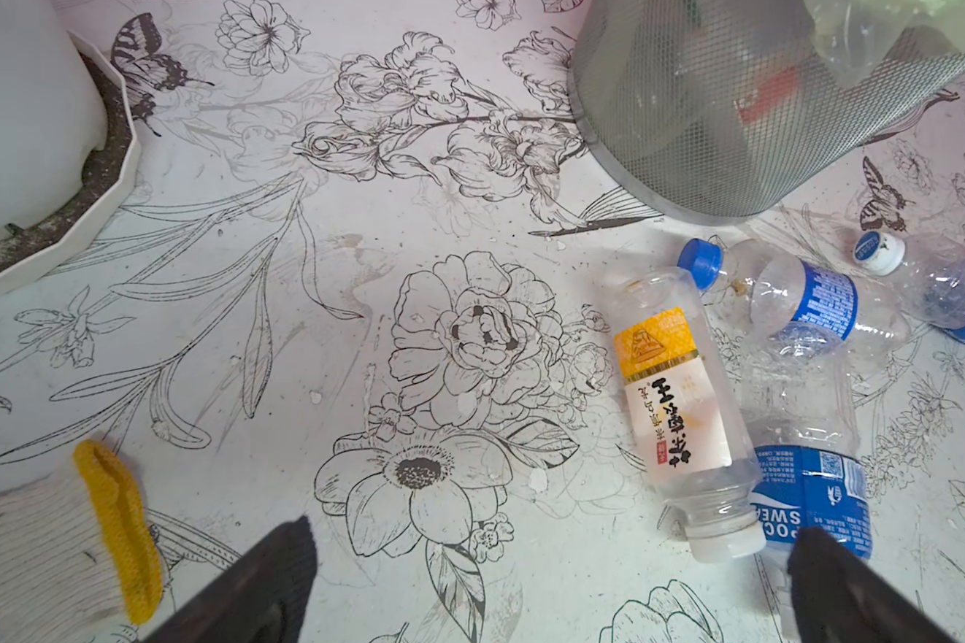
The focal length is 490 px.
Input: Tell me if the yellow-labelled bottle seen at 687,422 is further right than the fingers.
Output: yes
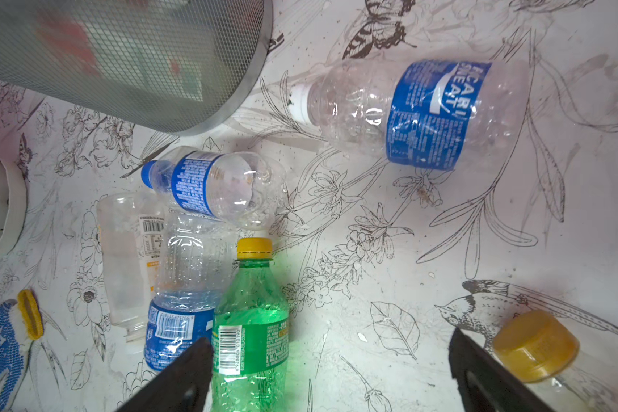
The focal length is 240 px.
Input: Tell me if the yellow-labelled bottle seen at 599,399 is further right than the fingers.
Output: yes
